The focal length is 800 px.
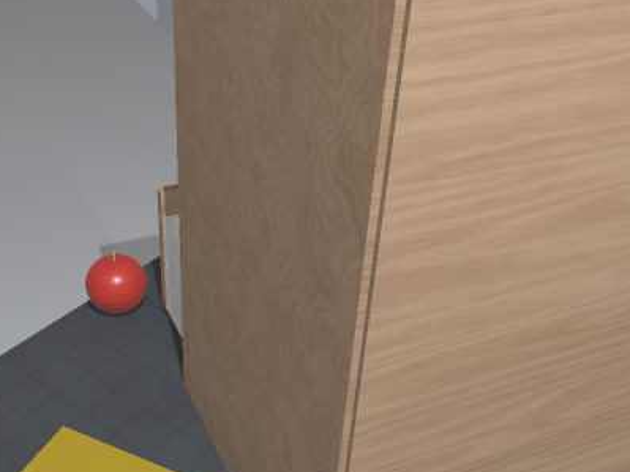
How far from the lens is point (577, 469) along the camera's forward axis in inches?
21.83

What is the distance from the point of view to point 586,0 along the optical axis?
340mm

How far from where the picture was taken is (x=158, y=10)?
0.632 m

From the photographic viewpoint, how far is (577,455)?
54.4 cm

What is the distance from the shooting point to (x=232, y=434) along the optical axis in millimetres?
618
